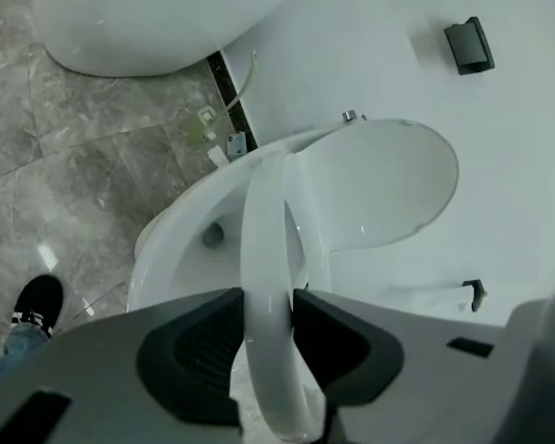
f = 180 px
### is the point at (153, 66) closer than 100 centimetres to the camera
Yes

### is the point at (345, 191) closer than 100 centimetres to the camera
Yes

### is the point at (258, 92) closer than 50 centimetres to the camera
No

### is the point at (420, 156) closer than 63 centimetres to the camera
Yes

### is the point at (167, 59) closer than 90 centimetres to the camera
Yes

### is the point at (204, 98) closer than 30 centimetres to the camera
No

